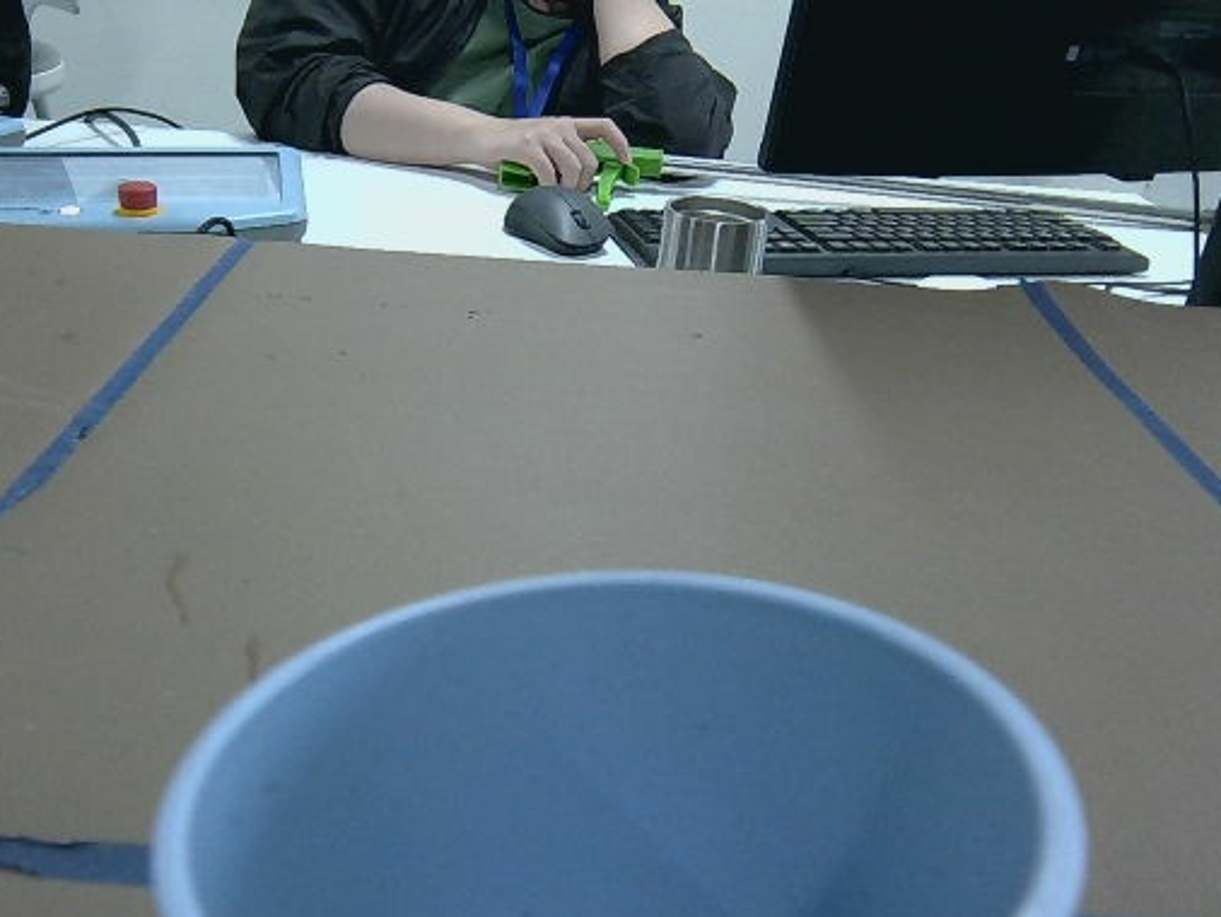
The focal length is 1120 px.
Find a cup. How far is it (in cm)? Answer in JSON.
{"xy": [597, 814], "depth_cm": 14.9}
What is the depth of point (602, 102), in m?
1.163
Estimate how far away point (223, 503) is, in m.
0.351
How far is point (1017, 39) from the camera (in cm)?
62.5
